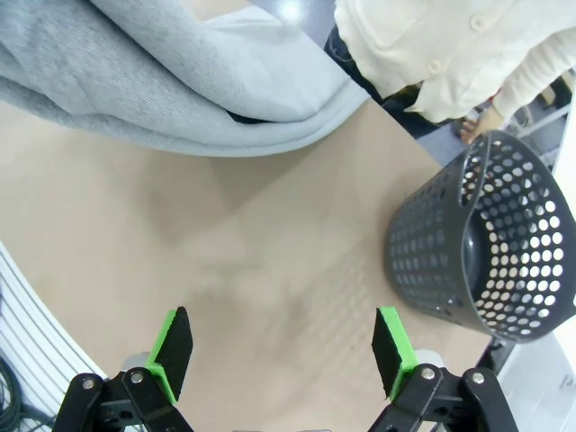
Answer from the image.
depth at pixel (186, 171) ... 17 in
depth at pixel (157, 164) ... 17 in
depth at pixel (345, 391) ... 17 in
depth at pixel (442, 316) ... 15 in
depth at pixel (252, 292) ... 17 in
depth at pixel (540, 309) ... 14 in
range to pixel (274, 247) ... 18 in
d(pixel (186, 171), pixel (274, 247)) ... 6 in
